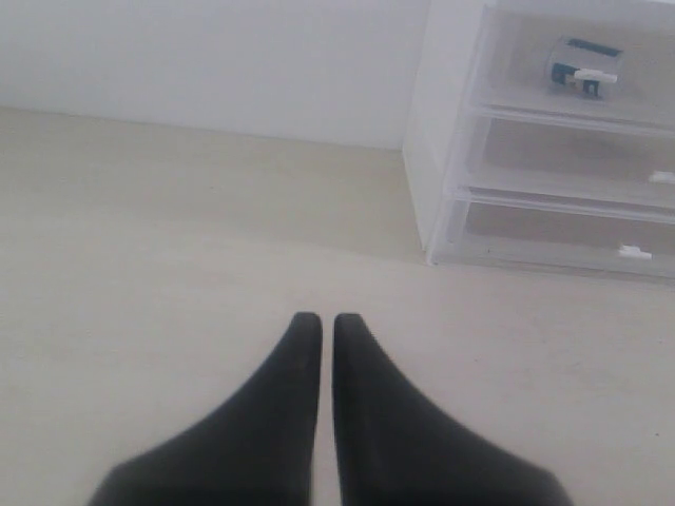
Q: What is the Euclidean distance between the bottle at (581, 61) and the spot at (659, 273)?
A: About 22.5 centimetres apart.
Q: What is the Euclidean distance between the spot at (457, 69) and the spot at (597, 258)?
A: About 22.0 centimetres apart.
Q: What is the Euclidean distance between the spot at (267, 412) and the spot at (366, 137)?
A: About 60.5 centimetres apart.
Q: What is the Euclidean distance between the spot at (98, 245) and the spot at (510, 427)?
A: About 34.3 centimetres apart.
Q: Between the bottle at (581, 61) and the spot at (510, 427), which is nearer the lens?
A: The spot at (510, 427), it seems.
